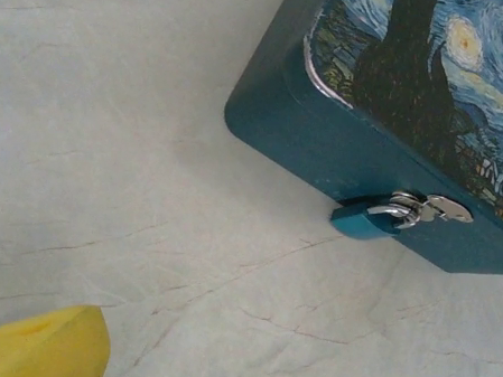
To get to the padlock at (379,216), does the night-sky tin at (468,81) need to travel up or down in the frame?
Down.
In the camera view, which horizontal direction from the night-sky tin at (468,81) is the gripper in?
Left.
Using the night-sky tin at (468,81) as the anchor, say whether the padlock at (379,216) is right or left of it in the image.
Left.
